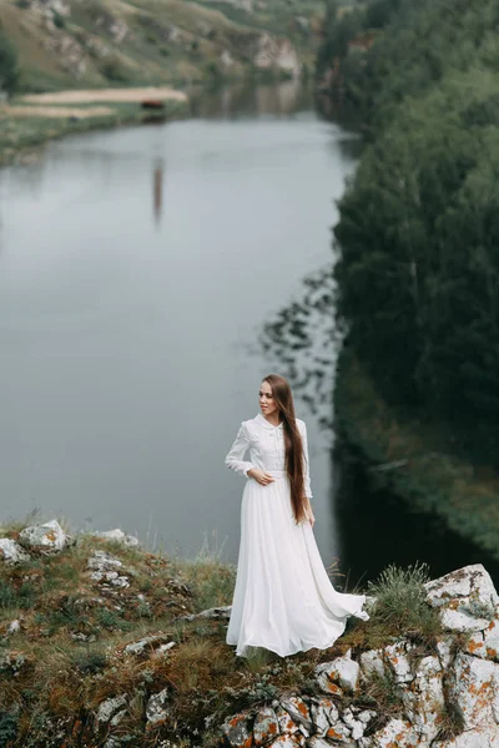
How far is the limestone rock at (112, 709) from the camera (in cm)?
1014.8
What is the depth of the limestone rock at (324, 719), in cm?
982.8
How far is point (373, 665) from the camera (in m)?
10.29
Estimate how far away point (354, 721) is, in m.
9.85
